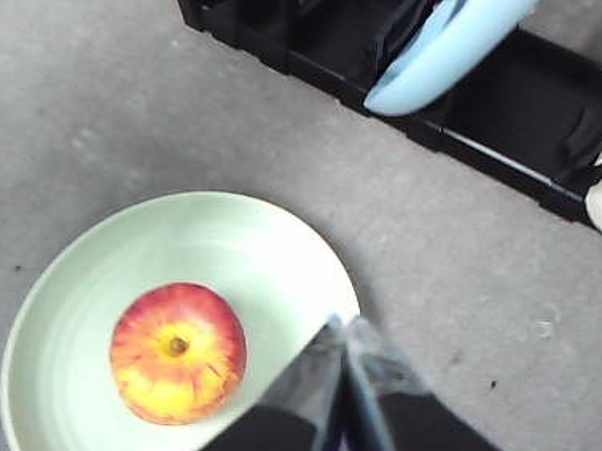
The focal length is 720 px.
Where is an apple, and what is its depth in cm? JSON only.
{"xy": [179, 352], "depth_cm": 35.4}
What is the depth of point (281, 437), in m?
0.09
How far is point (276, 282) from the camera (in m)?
0.43
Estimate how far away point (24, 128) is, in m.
0.51
